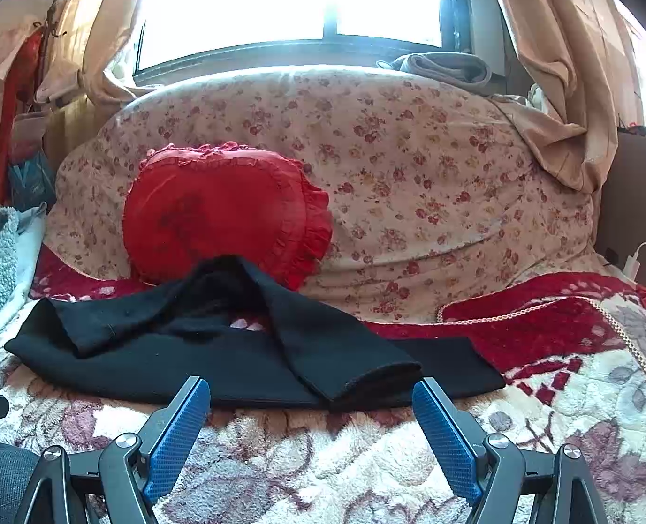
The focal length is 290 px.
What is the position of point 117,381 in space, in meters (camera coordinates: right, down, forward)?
(-0.194, 0.107, 0.206)

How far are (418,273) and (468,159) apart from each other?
0.301m

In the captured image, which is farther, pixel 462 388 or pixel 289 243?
pixel 289 243

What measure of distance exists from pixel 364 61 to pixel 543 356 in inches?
39.78

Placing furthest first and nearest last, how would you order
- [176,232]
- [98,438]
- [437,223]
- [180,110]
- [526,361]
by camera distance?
[180,110], [437,223], [176,232], [526,361], [98,438]

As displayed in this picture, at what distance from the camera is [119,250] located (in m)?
0.591

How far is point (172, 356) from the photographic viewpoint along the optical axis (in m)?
0.256

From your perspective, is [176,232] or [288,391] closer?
[288,391]

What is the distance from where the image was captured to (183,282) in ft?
1.208

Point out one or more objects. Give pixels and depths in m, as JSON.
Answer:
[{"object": "red heart-shaped cushion", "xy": [219, 215], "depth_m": 0.460}, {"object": "plush flowered blanket", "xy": [313, 476], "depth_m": 0.168}]

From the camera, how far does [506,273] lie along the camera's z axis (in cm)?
51.3

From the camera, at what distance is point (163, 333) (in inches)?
11.72

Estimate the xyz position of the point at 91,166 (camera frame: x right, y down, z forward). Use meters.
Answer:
(-0.721, -0.340, 0.671)

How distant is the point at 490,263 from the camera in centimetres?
51.6

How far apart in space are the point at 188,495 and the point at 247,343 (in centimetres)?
17.2

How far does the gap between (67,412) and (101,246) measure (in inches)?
22.82

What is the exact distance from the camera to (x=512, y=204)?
1.781 ft

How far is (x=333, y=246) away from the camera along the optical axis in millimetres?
544
